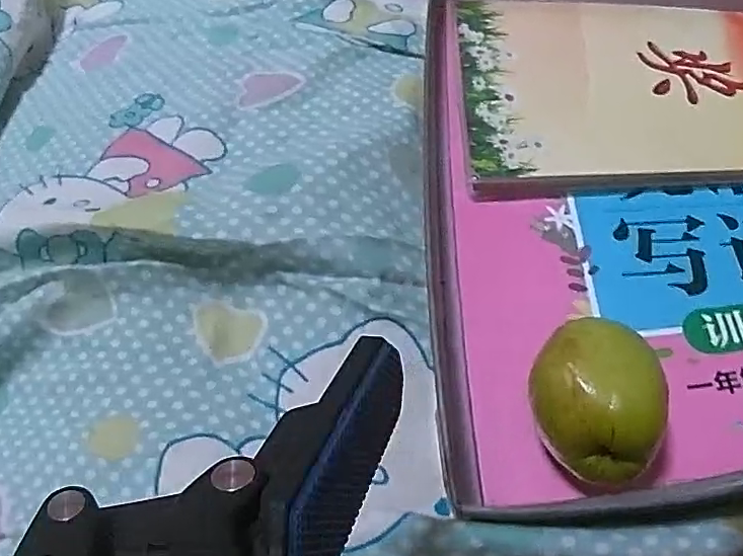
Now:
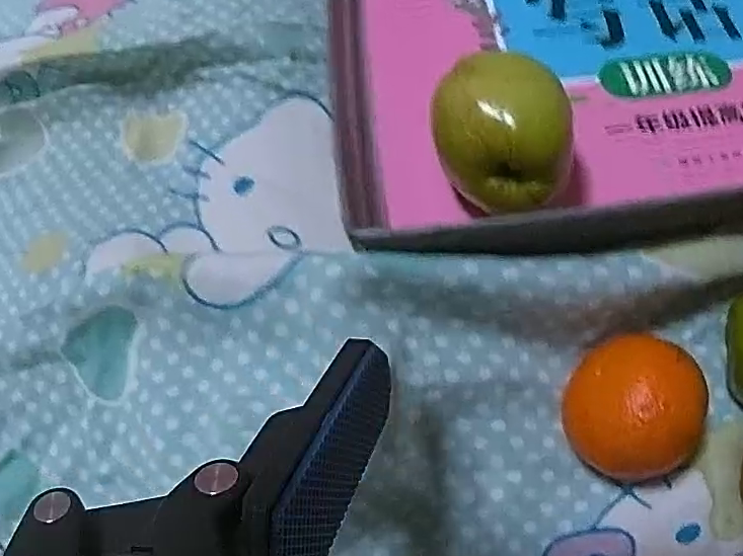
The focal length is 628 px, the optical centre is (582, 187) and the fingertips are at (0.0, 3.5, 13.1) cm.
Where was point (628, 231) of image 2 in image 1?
[709, 500]
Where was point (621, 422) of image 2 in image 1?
out of view
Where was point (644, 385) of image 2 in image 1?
out of view
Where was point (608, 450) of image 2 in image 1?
out of view
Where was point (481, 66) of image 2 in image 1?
[582, 340]
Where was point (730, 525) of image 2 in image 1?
out of view
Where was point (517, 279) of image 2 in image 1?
[608, 552]
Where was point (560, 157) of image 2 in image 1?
[656, 440]
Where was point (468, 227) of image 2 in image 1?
[571, 509]
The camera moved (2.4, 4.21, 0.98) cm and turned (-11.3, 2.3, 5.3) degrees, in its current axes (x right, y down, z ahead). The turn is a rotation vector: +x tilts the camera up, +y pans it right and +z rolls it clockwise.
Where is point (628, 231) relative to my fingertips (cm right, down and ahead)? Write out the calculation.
Same point in image 1: (709, 500)
Lens distortion: too large to triangulate
Depth ≈ 16.4 cm
Right of the camera = (x - centre x) × depth / focal length = (628 - 582) × 16.4 / 628 = 1.2 cm
Down from the camera = (y - centre y) × depth / focal length = (231 - 187) × 16.4 / 628 = 1.1 cm
Offset = (right, down, depth) - fingertips = (1.2, 1.1, 16.4) - (0.0, 3.5, 13.1) = (1.2, -2.4, 3.3) cm
Between the fingers? no
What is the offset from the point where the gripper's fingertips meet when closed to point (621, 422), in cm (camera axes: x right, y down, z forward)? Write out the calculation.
Same point in image 1: out of view, so can't triangulate
Depth ≈ 14.2 cm
Right of the camera ≈ 0.9 cm
Down from the camera ≈ 5.6 cm
Offset = (right, down, depth) - fingertips = (0.9, 5.6, 14.2) - (0.0, 3.5, 13.1) = (0.9, 2.1, 1.1) cm
Between the fingers? no
